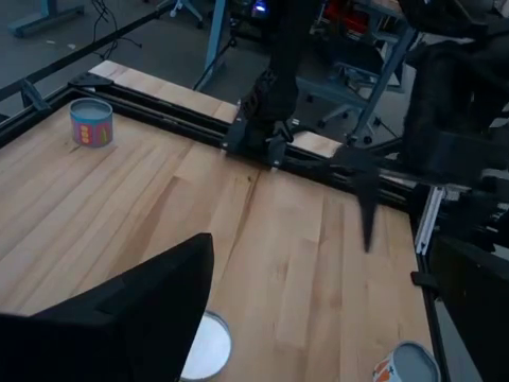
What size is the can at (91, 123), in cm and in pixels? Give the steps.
Physical size ≈ 8.3 cm
Endpoints: (91, 99), (91, 146)
Size in the image = 146 - 99 = 47 px
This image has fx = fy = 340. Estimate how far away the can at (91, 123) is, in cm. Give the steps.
Distance from the camera = focal length · physical size / size in the image = 340 · 8.3 / 47 = 60.0 cm
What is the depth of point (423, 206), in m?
0.719
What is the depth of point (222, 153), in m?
0.697
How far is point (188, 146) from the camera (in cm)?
67.6
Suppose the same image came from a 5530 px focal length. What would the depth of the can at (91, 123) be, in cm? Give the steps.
Distance from the camera = focal length · physical size / size in the image = 5530 · 8.3 / 47 = 976.6 cm
